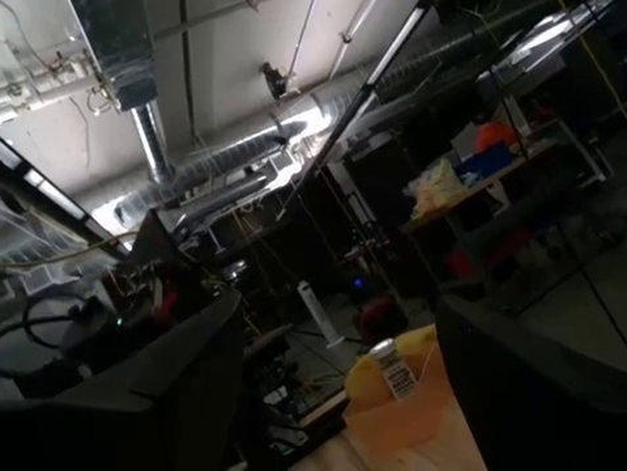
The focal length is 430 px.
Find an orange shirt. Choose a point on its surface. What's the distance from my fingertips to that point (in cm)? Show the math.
Where the fingertips would meet: pixel (349, 310), depth ~ 10.9 cm
Orange shirt: pixel (497, 132), depth ~ 360.7 cm
Ahead = object depth - fingertip depth = 360.7 - 10.9 = 349.8 cm
Right of the fingertips ~ 160.1 cm
Down from the fingertips ~ -91.6 cm
Total distance = sqrt(ahead**2 + right**2 + down**2) = sqrt(349.8**2 + 160.1**2 + (-91.6)**2) = 395.5 cm
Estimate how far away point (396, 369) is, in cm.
65.3
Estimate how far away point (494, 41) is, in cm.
505.1
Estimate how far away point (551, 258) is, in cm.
354.0
